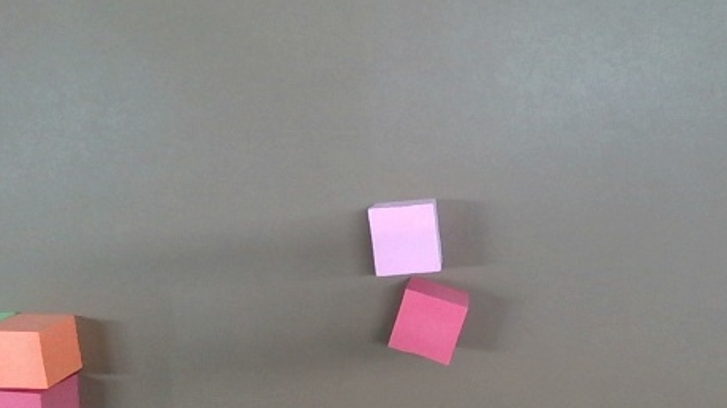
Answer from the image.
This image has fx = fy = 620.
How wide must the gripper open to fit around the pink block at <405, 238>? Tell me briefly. 6.1 centimetres or so.
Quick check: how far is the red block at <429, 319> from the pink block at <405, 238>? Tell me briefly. Close to 7.9 centimetres.
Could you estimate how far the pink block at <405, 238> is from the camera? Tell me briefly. The pink block at <405, 238> sits about 54.5 centimetres away.
